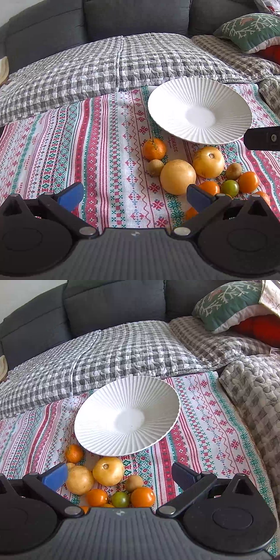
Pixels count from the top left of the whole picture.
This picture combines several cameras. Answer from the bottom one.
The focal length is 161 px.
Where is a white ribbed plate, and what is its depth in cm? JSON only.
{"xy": [127, 418], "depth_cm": 34.1}
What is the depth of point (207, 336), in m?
0.394
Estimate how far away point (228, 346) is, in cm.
30.3
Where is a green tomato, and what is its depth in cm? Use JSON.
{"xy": [120, 499], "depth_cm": 21.4}
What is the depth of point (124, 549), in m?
0.037
